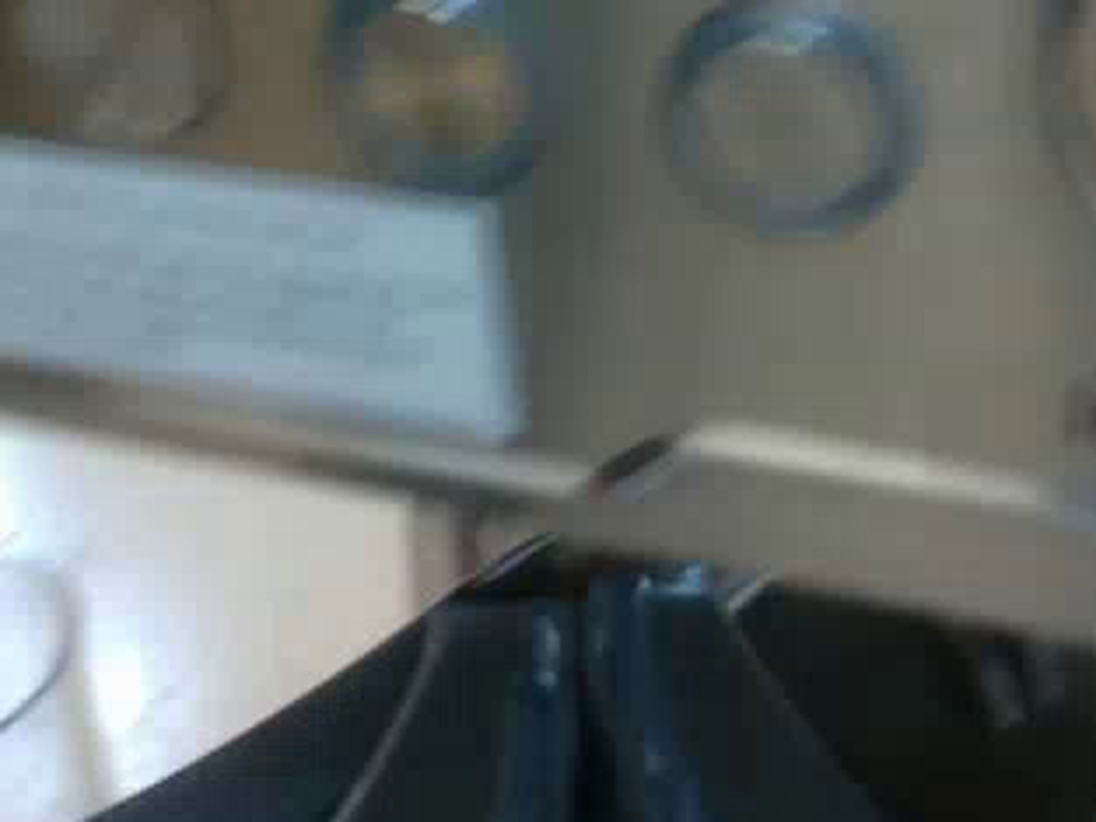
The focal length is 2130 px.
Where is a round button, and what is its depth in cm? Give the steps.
Position in the image: (786, 92)
Edges: (667, 113), (908, 113)
Apparent size = 908 − 667 = 241 px
Physical size ≈ 1.9 cm
Distance from the camera = focal length × physical size / apparent size = 2130 × 1.9 / 241 = 16.8 cm
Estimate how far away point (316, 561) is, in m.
0.535
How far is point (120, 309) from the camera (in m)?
0.205
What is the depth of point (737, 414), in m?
0.183
